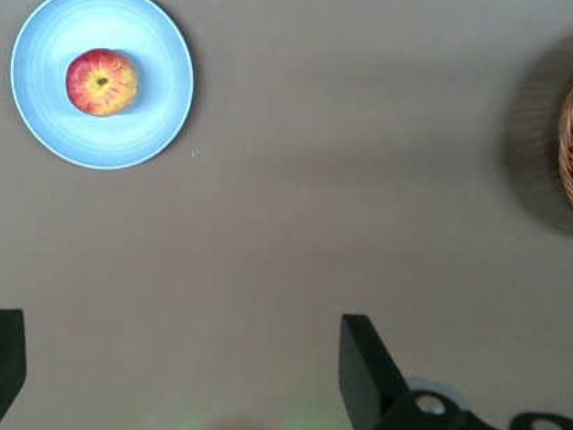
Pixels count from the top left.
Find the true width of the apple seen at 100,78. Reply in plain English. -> The apple seen at 100,78 has a width of 7.1 cm.
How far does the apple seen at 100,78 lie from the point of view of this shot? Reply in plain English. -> The range from the camera to the apple seen at 100,78 is 53.1 cm.
